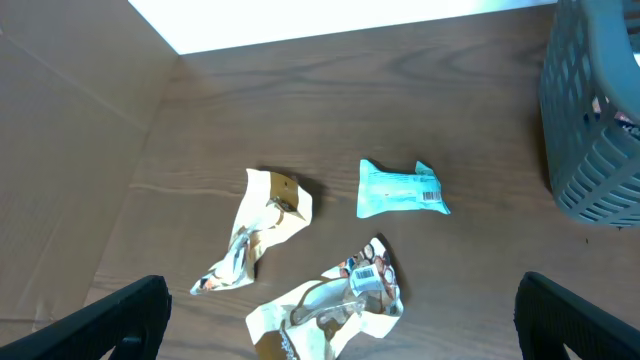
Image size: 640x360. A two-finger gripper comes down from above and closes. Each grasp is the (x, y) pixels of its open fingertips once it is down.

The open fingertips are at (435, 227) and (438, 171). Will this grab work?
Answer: No

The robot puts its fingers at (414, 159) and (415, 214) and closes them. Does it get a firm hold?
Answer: Yes

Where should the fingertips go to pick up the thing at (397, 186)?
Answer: [[392, 166], [405, 223]]

